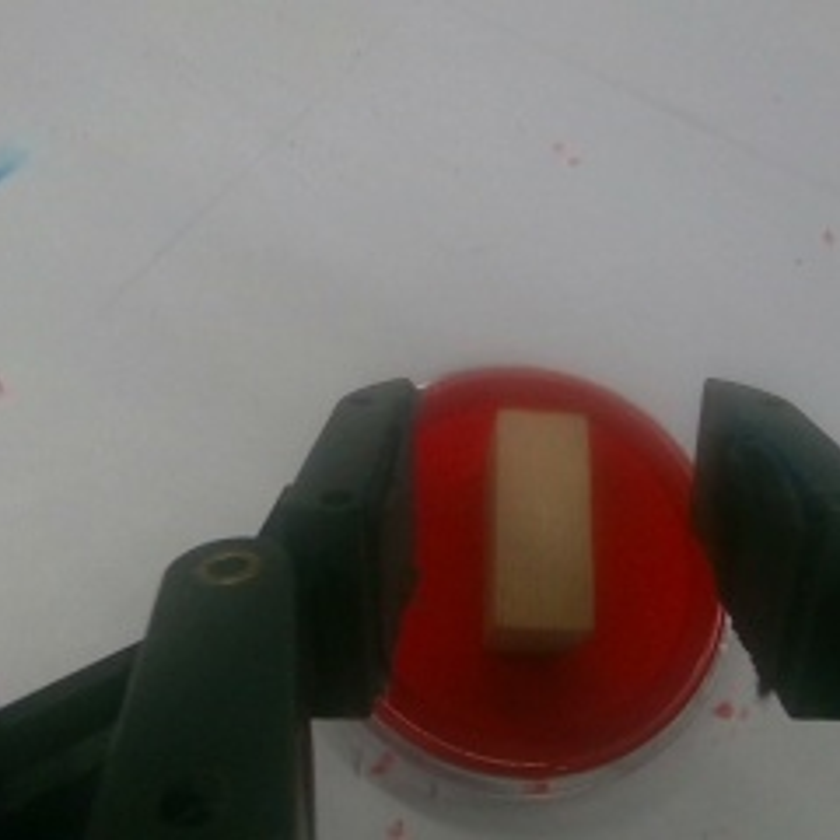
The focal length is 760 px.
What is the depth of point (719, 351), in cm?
18.3
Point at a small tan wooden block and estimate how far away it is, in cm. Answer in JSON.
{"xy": [540, 533], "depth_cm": 11.5}
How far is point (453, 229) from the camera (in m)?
0.19
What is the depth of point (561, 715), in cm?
12.6
